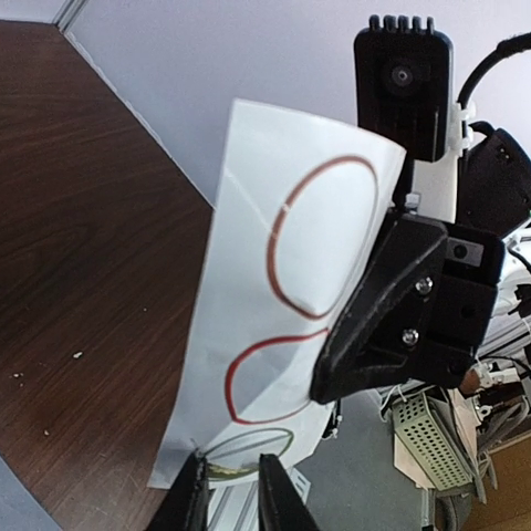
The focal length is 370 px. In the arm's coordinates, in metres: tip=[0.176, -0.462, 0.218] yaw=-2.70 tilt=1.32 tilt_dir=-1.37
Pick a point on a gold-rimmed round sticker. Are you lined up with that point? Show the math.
Gold-rimmed round sticker: at (248, 448)
Where the gripper would land if lowered vertically: (233, 469)
Error right in the picture ~ 0.000 m
Error up in the picture ~ 0.004 m
Picture right, in the arm's axes = (cos(yaw), sin(yaw)) = (cos(-2.70), sin(-2.70)) = (-0.904, -0.427)
Picture up, in the arm's axes = (-sin(yaw), cos(yaw)) = (0.427, -0.904)
Move = error right * picture right + error up * picture up = 0.000 * (-0.904, -0.427) + 0.004 * (0.427, -0.904) = (0.002, -0.004) m
Target = tip + move = (0.176, -0.462) + (0.002, -0.004) = (0.178, -0.466) m
Distance to move = sqrt(0.002**2 + (-0.004)**2) = 0.004 m
Lined up (within 0.02 m)? 0.004 < 0.02, so yes
